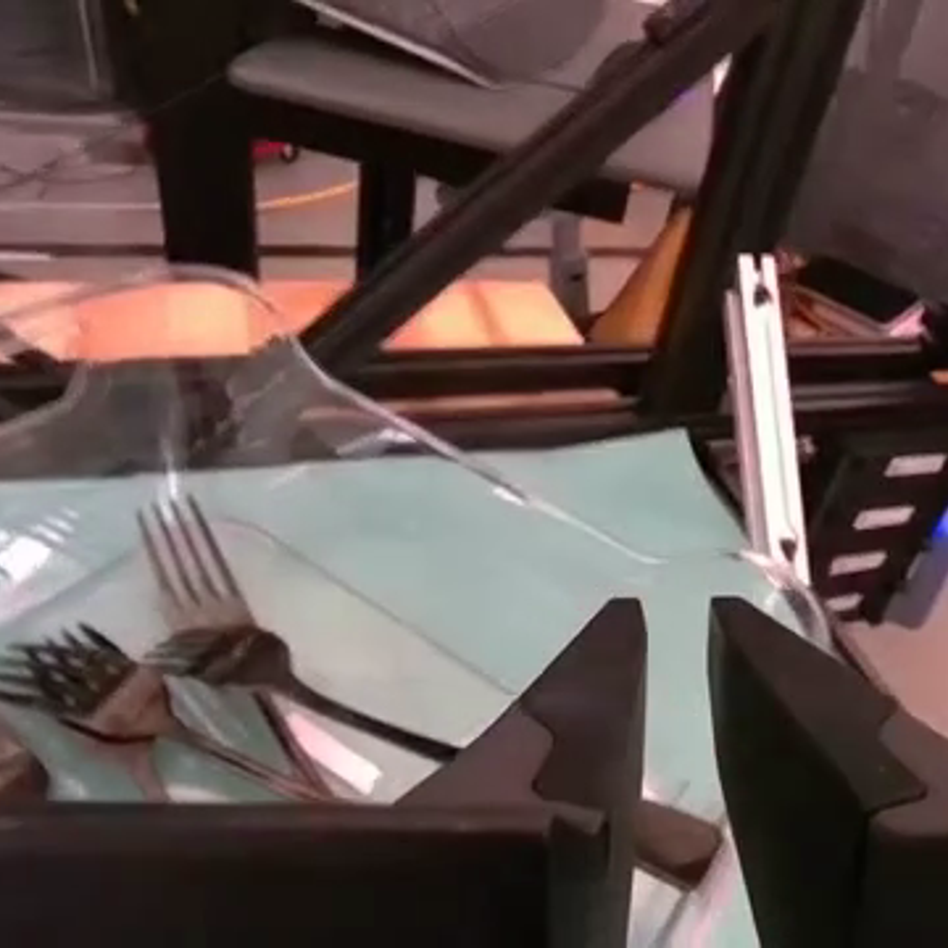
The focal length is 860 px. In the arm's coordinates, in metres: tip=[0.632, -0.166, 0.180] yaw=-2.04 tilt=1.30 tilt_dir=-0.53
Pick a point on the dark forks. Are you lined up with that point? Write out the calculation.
Dark forks: at (138, 688)
Going straight down, the gripper lands: below the picture
Offset right in the picture ≈ -0.127 m
Offset up in the picture ≈ 0.104 m
Picture right, in the arm's axes = (cos(yaw), sin(yaw)) = (cos(-2.04), sin(-2.04)) = (-0.452, -0.892)
Picture up, in the arm's axes = (-sin(yaw), cos(yaw)) = (0.892, -0.452)
Move = offset right × picture right + offset up × picture up = -0.127 × (-0.452, -0.892) + 0.104 × (0.892, -0.452) = (0.150, 0.066) m
Target = tip + move = (0.632, -0.166) + (0.150, 0.066) = (0.782, -0.100) m
Length of the move = √(0.150² + 0.066²) = 0.164 m
Lined up (within 0.02 m)? 0.164 ≥ 0.02, so no
